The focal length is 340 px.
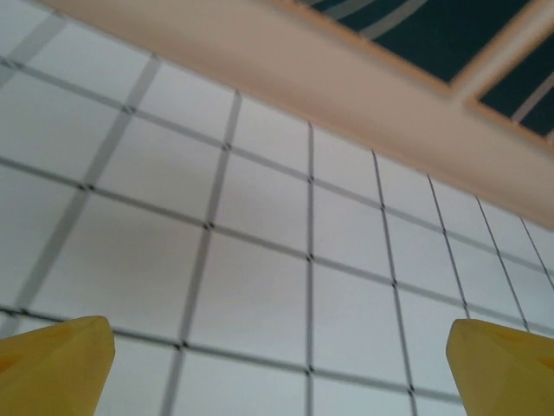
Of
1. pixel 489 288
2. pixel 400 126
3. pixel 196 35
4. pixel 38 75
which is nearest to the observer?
pixel 38 75

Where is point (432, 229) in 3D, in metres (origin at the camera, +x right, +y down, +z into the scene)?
(0.200, 0.025, 0.435)

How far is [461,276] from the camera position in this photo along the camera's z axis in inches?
16.08

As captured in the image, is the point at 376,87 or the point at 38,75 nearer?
the point at 38,75

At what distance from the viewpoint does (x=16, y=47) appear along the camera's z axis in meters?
0.309

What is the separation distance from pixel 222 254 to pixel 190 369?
9.1 centimetres

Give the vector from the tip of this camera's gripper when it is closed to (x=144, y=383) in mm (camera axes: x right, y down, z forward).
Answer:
(-83, 73, 117)

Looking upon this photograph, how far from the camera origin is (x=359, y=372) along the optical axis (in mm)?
279

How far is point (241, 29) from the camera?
380 mm

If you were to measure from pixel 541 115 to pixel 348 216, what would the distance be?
308 mm

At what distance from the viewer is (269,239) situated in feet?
1.031

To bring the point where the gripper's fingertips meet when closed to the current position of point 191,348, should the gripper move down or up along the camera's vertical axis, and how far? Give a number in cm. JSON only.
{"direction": "down", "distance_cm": 6.1}

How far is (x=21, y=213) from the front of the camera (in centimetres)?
23.4

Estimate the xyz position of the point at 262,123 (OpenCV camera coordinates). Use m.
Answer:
(-0.015, -0.101, 0.402)

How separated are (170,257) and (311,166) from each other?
20.1 centimetres

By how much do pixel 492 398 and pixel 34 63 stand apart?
1.293 feet

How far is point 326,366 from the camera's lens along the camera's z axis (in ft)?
0.885

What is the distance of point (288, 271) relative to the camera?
0.997 feet

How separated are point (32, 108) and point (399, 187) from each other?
40.9 centimetres

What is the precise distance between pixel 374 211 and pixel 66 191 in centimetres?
31.2

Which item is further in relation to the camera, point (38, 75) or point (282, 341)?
point (38, 75)

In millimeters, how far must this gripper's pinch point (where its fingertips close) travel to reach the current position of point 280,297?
196

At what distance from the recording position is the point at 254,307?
271 mm

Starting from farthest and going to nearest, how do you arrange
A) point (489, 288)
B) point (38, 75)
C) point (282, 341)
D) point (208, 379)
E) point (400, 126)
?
point (400, 126), point (489, 288), point (38, 75), point (282, 341), point (208, 379)

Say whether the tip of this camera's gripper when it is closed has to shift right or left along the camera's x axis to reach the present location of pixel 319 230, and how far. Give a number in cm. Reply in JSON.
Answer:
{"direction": "right", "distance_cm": 4.4}

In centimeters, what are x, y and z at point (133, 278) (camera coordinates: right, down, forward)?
(-10.1, 4.9, 24.3)

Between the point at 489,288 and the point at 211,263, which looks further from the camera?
the point at 489,288
